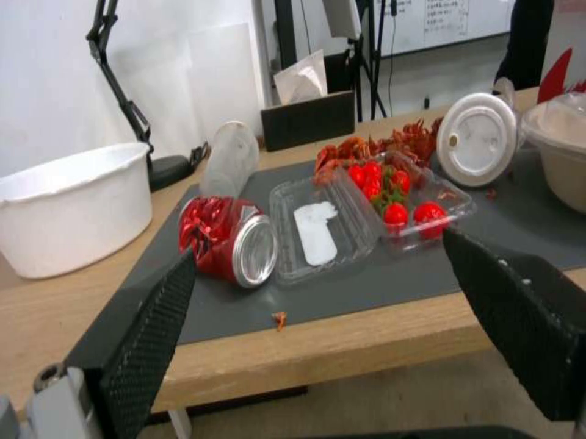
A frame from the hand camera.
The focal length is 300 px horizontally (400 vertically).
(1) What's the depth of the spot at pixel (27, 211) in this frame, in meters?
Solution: 0.354
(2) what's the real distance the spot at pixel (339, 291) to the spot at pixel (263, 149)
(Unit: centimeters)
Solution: 55.2
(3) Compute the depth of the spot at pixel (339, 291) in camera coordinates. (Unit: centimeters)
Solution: 27.5
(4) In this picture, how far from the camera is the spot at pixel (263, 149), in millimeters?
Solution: 779
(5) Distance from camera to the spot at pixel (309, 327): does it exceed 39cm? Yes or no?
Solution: no
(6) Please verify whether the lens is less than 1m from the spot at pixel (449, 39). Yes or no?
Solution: no
